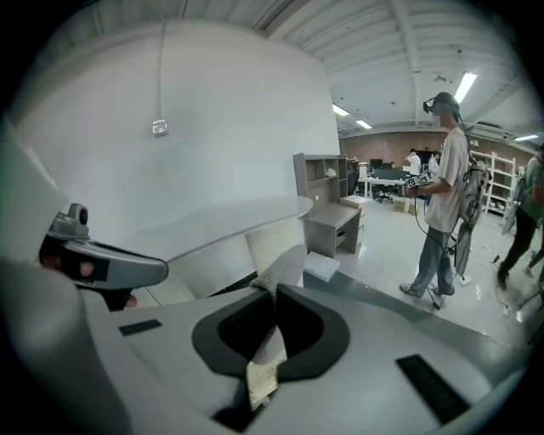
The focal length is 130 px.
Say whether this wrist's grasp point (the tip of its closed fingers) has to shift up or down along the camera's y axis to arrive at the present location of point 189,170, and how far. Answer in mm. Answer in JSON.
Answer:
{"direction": "up", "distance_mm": 379}

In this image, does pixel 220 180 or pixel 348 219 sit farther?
pixel 348 219

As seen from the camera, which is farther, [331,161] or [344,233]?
[344,233]

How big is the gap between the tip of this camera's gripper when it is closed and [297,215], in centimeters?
38.1

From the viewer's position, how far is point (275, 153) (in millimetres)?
1045

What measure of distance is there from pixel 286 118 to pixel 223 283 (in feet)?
5.263

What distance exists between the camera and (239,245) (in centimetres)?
102.2

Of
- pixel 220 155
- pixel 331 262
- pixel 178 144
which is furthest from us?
pixel 331 262

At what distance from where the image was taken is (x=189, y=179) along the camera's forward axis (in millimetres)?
715

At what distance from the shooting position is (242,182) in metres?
0.935

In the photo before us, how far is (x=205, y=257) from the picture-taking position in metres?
0.881

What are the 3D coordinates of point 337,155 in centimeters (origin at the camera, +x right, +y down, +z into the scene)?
(77.0, -79.9, 138.3)

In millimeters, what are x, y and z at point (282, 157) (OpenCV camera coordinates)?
(69, -576, 1094)

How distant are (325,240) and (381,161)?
15.566ft

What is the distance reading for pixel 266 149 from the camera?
98.7cm

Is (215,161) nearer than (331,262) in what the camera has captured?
Yes

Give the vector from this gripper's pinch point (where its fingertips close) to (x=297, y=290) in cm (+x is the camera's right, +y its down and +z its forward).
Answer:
(2.4, -0.1, -1.8)

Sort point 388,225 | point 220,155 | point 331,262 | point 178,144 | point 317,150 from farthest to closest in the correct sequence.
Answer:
point 388,225 > point 317,150 > point 331,262 > point 220,155 > point 178,144

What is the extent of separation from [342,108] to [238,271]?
11.825 feet

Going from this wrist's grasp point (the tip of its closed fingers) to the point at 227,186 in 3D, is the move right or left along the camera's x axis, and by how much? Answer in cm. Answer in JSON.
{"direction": "left", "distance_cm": 33.6}

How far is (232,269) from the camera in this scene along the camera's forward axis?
1.031 metres

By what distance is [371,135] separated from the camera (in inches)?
145.68

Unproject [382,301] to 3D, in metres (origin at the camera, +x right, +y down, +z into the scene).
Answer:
(0.788, 0.591, 0.687)

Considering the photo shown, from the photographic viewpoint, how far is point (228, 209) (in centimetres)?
71.7

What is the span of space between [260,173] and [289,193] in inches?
14.06

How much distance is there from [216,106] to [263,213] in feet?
2.860

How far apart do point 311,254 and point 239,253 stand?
0.733 metres
